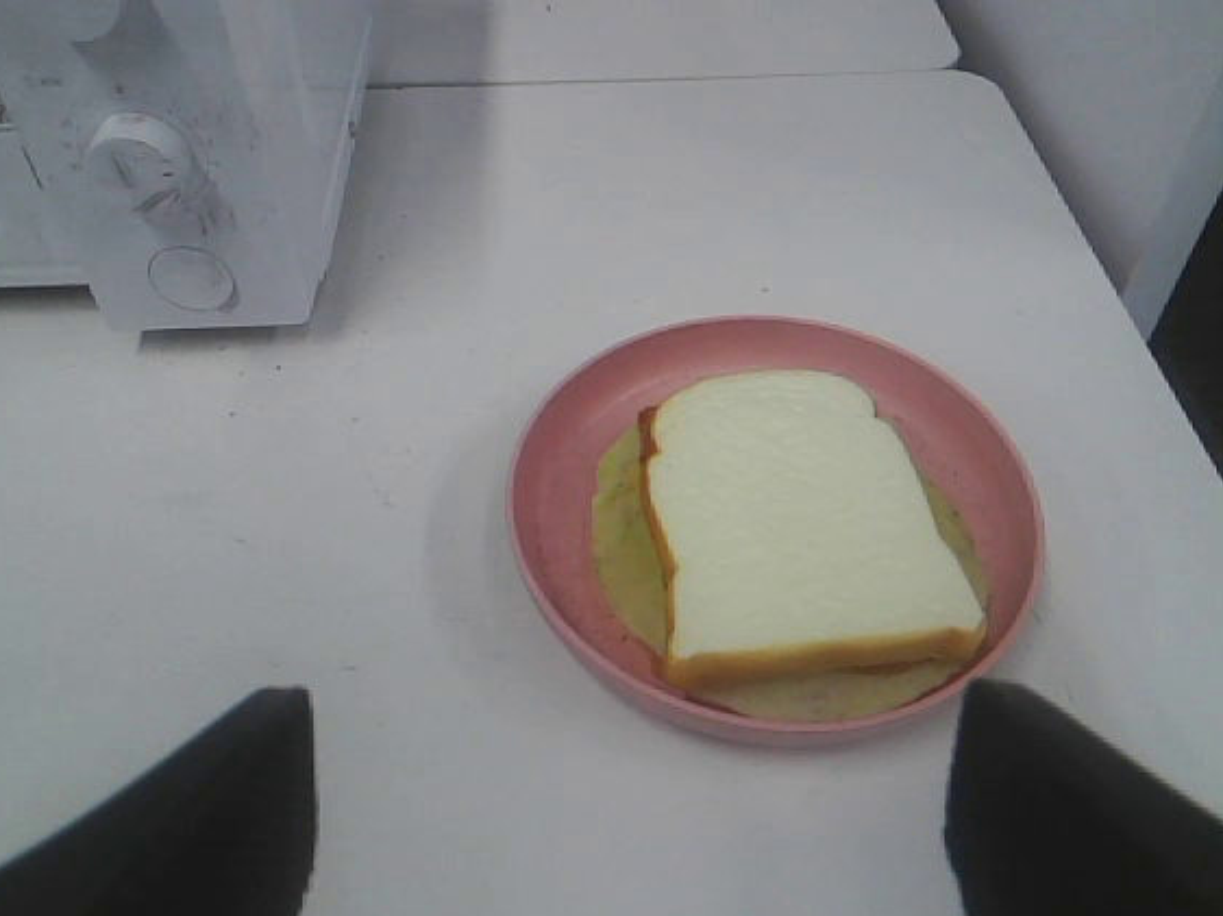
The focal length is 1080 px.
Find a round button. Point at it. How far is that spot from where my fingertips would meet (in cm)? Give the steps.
Where the fingertips would meet: pixel (634, 761), depth ≈ 12.0 cm
Round button: pixel (190, 277), depth ≈ 48.8 cm
Ahead = object depth − fingertip depth = 48.8 − 12.0 = 36.8 cm
Right of the fingertips ≈ -19.7 cm
Down from the fingertips ≈ -12.1 cm
Distance = √(ahead² + right² + down²) = √(36.8² + (-19.7)² + (-12.1)²) = 43.5 cm
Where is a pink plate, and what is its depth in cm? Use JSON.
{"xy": [960, 444], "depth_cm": 45.7}
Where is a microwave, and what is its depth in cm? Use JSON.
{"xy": [146, 153], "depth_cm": 42.5}
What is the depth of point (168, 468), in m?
0.472
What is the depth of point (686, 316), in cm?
53.9
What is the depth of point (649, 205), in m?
0.603
